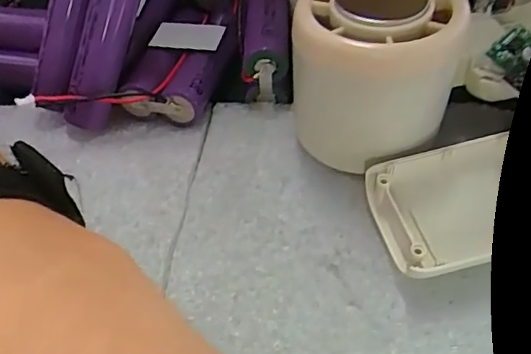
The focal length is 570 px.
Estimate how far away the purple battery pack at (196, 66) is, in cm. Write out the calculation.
Endpoints: (223, 13), (153, 115)
Physical size ~ 5.3 cm
Size in pixels = sqrt((223 - 153)**2 + (115 - 13)**2) = 124 px
Depth = focal length * physical size / size in pixels = 570 * 5.3 / 124 = 24.4 cm
